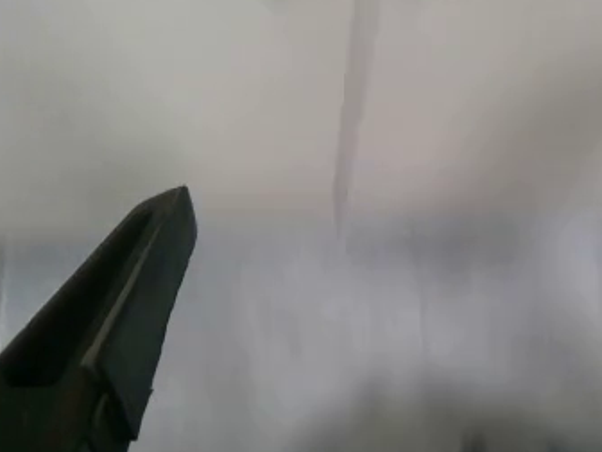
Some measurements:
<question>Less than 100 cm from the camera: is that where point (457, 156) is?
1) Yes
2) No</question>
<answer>1</answer>
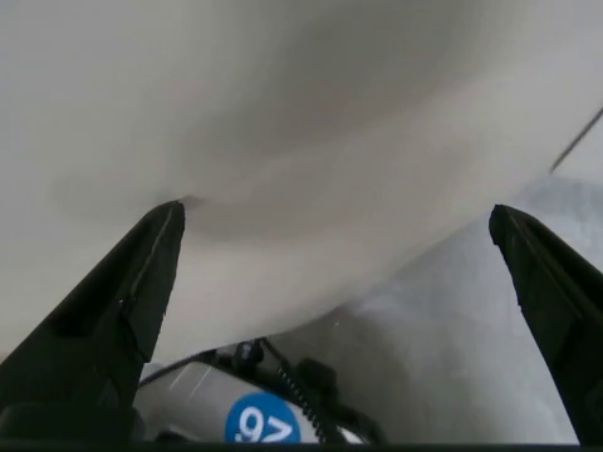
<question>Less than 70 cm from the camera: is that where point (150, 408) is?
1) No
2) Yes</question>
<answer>2</answer>
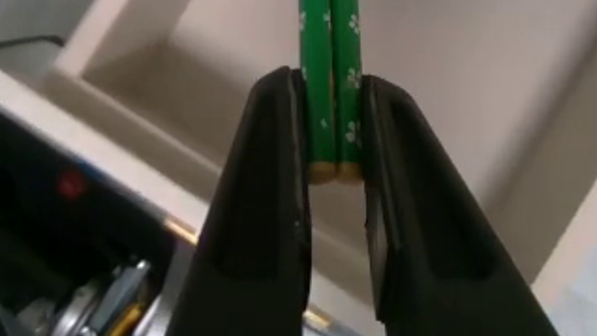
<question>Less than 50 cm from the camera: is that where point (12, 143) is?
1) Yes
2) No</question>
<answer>2</answer>
